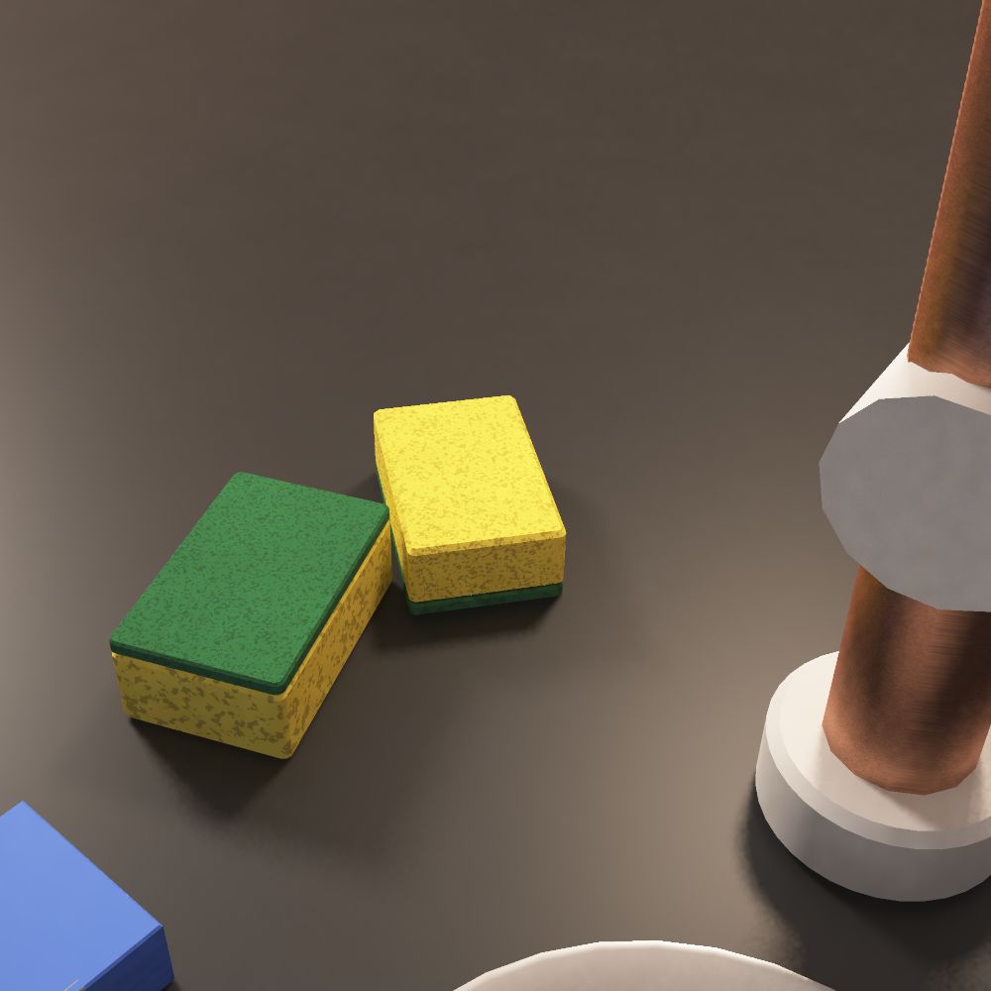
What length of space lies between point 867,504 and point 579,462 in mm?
265

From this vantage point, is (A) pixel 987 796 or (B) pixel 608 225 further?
(B) pixel 608 225

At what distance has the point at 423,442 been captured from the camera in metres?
0.599

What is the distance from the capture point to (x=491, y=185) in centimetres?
85.3

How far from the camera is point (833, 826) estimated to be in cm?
45.4

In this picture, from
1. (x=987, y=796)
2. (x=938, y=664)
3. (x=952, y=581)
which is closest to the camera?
(x=952, y=581)

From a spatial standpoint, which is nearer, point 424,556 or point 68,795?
point 68,795

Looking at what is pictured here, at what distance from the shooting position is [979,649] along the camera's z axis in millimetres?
417

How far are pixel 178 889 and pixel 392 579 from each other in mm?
162

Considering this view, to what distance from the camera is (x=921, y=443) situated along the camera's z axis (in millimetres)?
369

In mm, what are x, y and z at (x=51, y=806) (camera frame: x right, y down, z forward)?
(-153, 107, 492)

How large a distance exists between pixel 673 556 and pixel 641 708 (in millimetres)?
87

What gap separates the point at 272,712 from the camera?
1.616ft

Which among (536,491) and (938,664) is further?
(536,491)

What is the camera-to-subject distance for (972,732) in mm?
443

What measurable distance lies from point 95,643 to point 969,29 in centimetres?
81.8

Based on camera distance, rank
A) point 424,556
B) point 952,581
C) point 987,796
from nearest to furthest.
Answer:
point 952,581
point 987,796
point 424,556

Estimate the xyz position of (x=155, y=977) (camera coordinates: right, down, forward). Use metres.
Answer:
(-0.103, 0.145, 0.432)

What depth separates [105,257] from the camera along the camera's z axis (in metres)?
0.781

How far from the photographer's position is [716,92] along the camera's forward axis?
37.89 inches

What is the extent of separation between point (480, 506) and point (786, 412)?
0.187 metres

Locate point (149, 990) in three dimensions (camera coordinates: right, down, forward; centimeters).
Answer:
(-10.4, 14.9, 43.3)

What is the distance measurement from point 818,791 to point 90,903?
0.228 metres
